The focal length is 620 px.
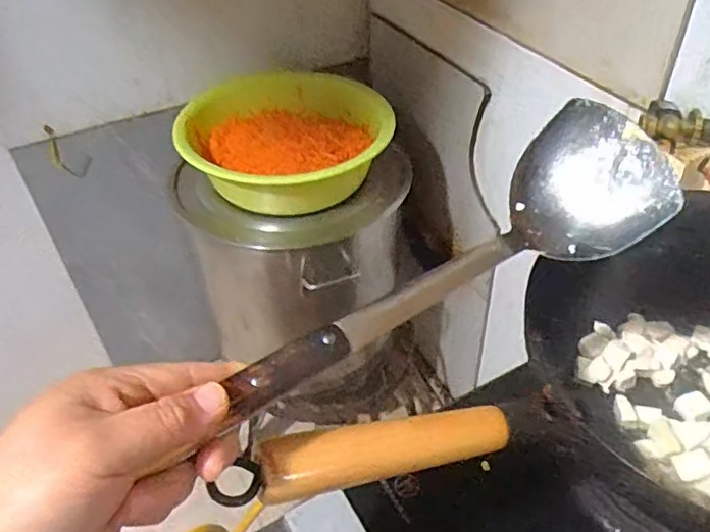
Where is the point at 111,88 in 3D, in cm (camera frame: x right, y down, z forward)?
(-50.5, -37.0, 130.7)

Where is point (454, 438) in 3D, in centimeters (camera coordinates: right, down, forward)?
(5.8, 10.2, 36.0)

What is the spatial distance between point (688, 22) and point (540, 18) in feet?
0.850

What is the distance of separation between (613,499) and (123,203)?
4.009 feet

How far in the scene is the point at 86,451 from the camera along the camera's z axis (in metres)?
0.239

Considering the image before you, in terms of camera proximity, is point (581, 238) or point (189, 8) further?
point (189, 8)

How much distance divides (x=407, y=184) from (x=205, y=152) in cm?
36.7

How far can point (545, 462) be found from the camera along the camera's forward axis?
0.536m

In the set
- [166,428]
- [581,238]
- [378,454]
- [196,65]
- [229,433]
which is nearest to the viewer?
[166,428]

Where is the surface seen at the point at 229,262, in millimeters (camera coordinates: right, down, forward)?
(-237, -7, 1172)

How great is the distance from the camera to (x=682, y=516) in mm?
491

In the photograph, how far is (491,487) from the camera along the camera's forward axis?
54.1 cm

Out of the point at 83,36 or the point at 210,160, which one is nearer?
the point at 210,160

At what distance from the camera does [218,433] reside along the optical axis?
28.5cm

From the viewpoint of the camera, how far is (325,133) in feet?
3.714

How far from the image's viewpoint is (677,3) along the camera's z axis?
28.99 inches

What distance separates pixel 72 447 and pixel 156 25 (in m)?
1.256

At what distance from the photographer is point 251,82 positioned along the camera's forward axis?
1200 millimetres

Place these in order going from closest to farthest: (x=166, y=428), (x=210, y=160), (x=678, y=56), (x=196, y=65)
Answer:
1. (x=166, y=428)
2. (x=678, y=56)
3. (x=210, y=160)
4. (x=196, y=65)

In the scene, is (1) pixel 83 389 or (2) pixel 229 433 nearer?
(1) pixel 83 389

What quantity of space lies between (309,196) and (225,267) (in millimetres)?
222

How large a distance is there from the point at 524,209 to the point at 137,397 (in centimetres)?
25.7

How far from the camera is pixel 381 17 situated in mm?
1358
